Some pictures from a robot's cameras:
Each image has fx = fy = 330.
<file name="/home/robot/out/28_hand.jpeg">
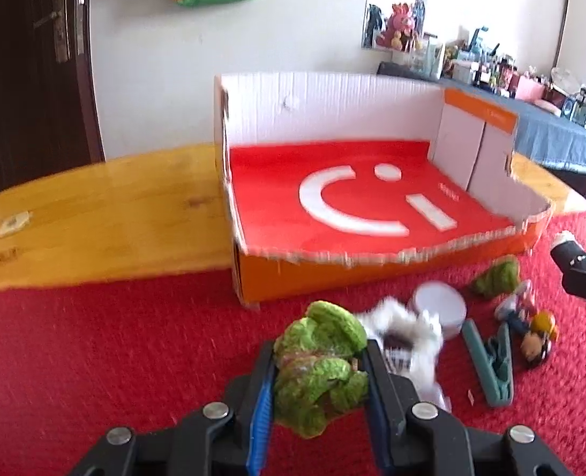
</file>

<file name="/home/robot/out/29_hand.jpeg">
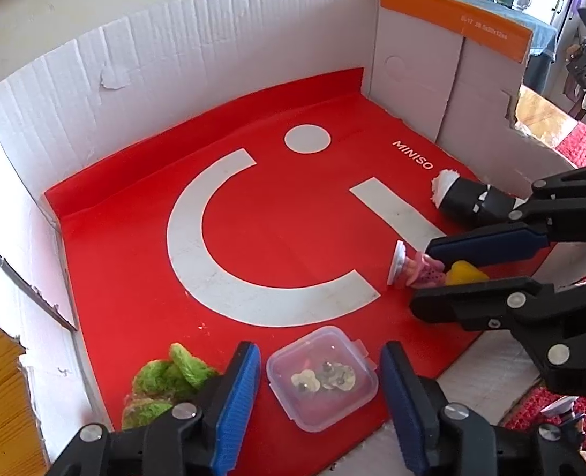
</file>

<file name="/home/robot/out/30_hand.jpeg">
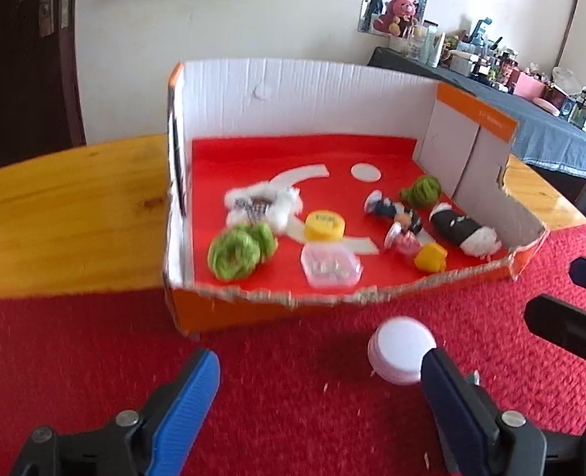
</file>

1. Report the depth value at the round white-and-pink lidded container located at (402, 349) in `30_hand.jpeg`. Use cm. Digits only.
16.9
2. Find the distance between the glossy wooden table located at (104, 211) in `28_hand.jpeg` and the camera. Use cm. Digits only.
30.6
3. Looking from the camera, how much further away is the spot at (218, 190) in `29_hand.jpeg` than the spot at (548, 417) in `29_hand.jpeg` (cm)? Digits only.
9.4
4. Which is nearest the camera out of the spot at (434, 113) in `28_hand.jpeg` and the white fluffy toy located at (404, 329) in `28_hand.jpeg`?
white fluffy toy located at (404, 329) in `28_hand.jpeg`
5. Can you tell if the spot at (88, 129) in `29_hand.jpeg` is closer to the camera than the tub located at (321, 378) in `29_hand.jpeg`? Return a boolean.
false
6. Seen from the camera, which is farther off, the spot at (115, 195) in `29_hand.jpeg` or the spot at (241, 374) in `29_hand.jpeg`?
spot at (115, 195) in `29_hand.jpeg`
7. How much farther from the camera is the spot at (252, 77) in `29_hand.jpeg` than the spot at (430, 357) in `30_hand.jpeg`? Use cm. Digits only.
10.9
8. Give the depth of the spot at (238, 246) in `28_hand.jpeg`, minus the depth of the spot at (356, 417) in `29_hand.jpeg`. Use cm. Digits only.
6.6
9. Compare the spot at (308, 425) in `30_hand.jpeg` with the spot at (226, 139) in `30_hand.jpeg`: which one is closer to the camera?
spot at (308, 425) in `30_hand.jpeg`
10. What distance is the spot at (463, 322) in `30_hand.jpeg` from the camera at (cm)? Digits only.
20.0
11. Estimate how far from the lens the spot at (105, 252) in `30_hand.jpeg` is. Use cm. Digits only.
22.7
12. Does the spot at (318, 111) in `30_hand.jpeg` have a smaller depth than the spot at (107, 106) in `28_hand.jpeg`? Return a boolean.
true
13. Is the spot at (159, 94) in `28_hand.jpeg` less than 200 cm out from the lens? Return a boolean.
true
